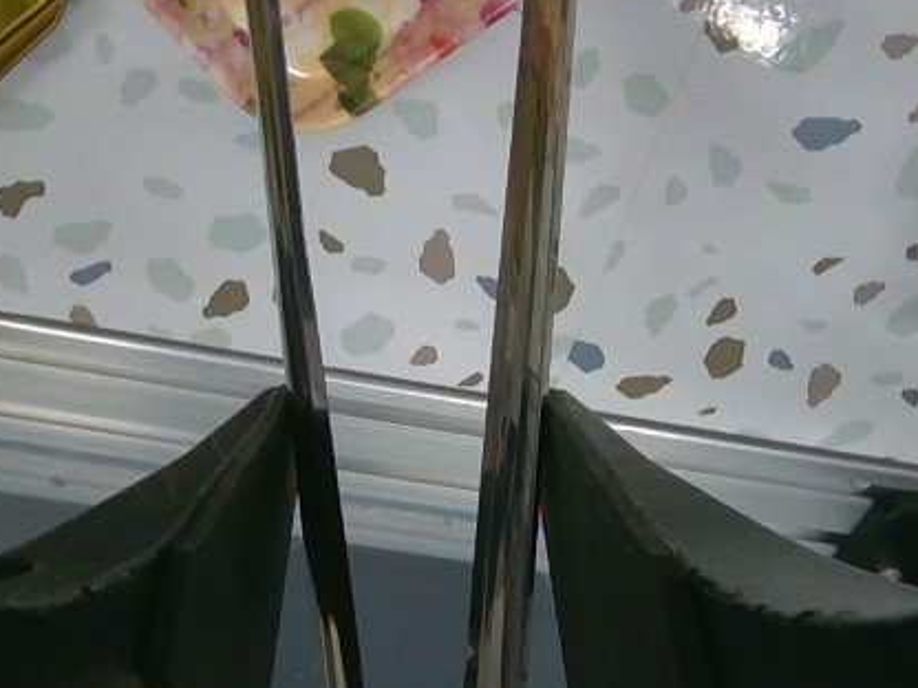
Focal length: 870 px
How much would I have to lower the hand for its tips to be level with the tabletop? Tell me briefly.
The drop is 5.1 inches.

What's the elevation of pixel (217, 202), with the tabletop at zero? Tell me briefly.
It's 0.0 inches up.

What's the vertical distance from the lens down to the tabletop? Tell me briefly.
The camera is at 9.5 inches.

